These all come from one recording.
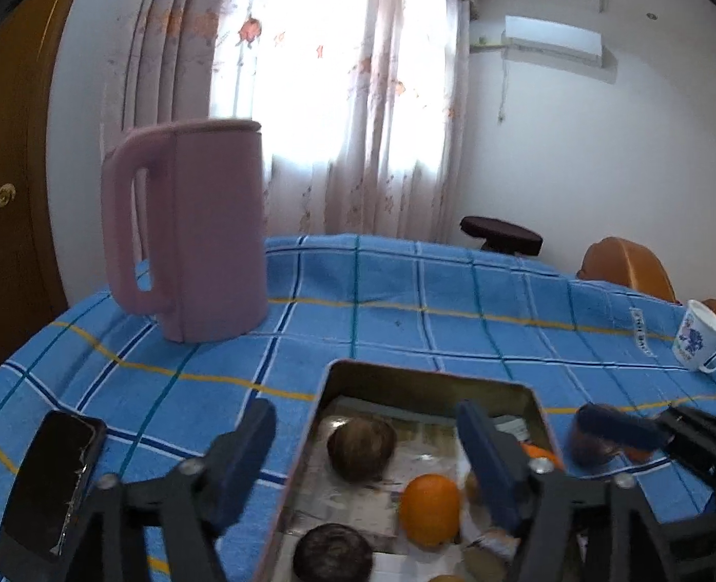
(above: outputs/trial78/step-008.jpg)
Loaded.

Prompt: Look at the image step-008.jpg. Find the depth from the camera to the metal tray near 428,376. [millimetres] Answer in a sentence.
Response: The photo places the metal tray near 428,376 at a depth of 204 millimeters.

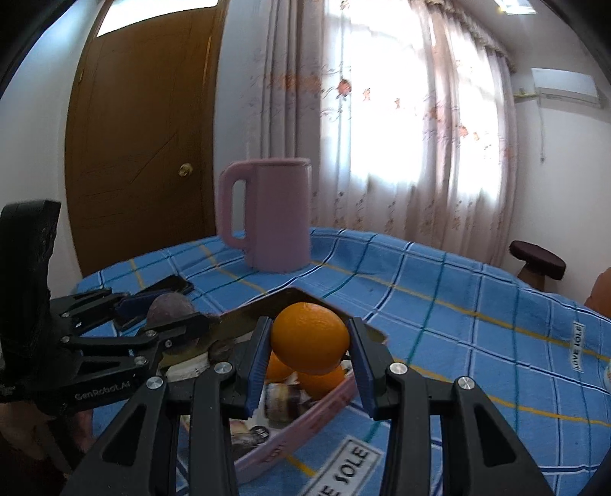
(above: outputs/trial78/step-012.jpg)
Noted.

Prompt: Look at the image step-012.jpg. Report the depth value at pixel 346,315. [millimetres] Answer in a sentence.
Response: The depth at pixel 346,315 is 251 millimeters.

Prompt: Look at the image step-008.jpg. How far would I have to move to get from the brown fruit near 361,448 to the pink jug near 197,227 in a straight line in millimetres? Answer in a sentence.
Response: Between the brown fruit near 361,448 and the pink jug near 197,227, the distance is 224 millimeters.

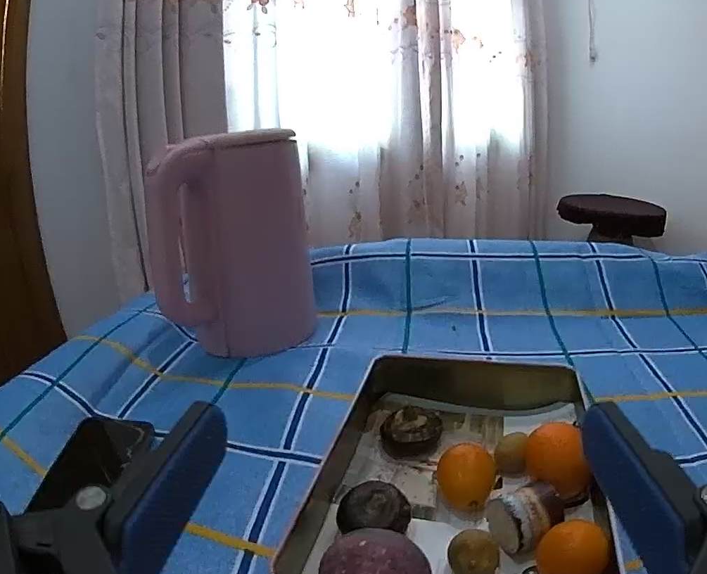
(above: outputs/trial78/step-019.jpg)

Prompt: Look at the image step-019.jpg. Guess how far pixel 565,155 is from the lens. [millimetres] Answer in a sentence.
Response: From where the picture was taken, pixel 565,155 is about 2356 millimeters away.

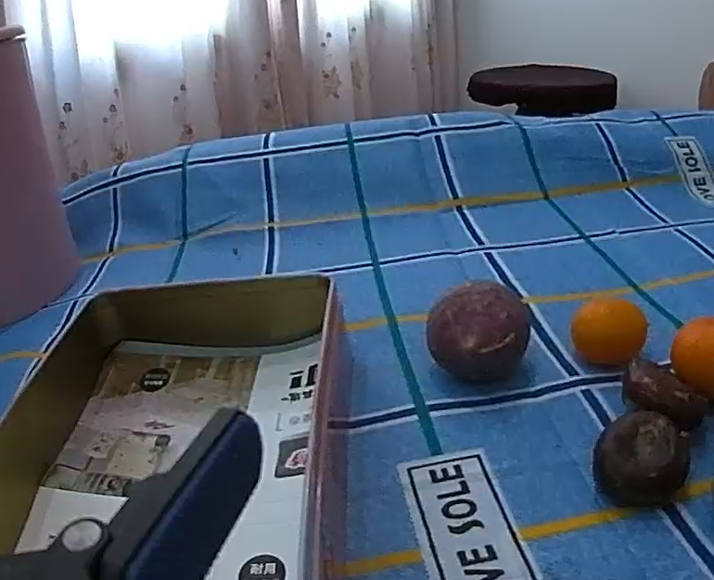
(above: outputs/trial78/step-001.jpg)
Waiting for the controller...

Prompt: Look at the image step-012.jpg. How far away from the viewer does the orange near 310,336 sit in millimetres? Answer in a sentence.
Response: The camera is separated from the orange near 310,336 by 101 millimeters.

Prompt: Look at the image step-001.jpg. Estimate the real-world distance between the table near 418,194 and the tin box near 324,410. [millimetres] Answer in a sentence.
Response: distance from the table near 418,194 to the tin box near 324,410 is roughly 293 millimeters

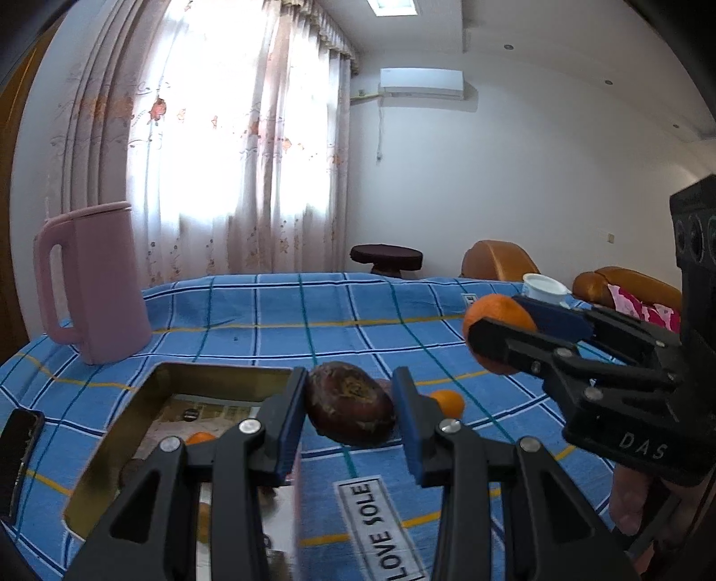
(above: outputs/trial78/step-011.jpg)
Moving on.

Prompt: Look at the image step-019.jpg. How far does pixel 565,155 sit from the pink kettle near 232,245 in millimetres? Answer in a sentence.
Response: The straight-line distance between the pink kettle near 232,245 and pixel 565,155 is 2551 millimeters.

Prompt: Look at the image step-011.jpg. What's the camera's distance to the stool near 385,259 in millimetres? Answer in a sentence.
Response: The z-distance from the camera to the stool near 385,259 is 2101 millimeters.

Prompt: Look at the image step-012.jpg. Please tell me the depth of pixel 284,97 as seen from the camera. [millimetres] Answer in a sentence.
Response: The camera sees pixel 284,97 at a depth of 817 millimeters.

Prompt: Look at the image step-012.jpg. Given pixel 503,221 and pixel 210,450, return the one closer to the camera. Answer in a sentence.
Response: Checking pixel 503,221 against pixel 210,450, the one with less depth is pixel 210,450.

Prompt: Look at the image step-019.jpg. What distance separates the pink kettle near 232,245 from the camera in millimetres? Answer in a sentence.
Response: The depth at the pink kettle near 232,245 is 385 millimeters.

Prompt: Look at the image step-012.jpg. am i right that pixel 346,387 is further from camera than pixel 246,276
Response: no

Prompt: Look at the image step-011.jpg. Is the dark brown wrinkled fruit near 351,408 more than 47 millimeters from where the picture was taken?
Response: yes

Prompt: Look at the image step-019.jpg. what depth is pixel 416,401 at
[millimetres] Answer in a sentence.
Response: The z-distance from the camera to pixel 416,401 is 319 millimeters.

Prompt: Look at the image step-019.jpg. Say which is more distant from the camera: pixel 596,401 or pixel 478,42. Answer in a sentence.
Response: Of the pair pixel 596,401 and pixel 478,42, the one farther out is pixel 478,42.

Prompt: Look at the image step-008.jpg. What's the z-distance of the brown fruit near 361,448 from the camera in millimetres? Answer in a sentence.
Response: The distance from the camera to the brown fruit near 361,448 comes out to 168 millimeters.

